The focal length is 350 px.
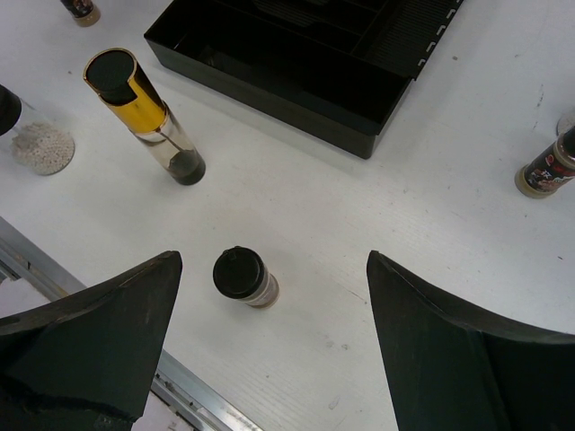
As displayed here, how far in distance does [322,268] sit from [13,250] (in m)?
0.375

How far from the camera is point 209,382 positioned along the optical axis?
0.347 metres

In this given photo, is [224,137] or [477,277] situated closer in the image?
[477,277]

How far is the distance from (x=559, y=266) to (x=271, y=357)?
30.2cm

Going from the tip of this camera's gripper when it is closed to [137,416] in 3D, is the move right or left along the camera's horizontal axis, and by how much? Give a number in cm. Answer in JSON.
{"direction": "left", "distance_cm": 4.1}

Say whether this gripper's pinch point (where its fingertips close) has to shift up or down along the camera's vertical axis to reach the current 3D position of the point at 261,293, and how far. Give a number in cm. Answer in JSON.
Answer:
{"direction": "down", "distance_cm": 4.5}

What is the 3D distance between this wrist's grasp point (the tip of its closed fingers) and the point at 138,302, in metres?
0.058

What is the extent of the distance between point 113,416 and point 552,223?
0.423m

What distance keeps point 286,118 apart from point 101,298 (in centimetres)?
36.1

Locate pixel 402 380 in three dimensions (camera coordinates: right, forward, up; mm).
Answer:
(35, 106, -48)

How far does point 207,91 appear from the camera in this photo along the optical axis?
0.463m

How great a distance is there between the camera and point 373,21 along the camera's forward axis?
41.7 cm

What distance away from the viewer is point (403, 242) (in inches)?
14.66

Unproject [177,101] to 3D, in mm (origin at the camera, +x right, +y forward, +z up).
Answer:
(-146, 464, 159)

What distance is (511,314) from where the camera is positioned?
1.110 ft

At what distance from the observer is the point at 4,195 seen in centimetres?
44.6

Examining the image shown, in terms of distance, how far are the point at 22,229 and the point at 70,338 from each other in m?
0.449

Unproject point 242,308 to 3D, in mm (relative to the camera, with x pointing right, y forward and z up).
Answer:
(-48, 368, -92)

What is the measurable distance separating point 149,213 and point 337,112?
0.256 metres

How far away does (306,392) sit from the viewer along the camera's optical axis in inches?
13.21

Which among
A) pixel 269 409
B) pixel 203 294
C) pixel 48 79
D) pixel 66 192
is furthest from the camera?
pixel 48 79

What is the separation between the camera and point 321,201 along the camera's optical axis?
1.304 feet

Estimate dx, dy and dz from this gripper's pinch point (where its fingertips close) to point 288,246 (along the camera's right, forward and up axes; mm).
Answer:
(7, 235, -11)

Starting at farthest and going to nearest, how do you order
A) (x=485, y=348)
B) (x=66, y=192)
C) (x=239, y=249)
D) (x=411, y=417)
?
(x=66, y=192) → (x=239, y=249) → (x=411, y=417) → (x=485, y=348)

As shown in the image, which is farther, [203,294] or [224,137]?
[224,137]

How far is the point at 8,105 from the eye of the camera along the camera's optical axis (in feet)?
1.196
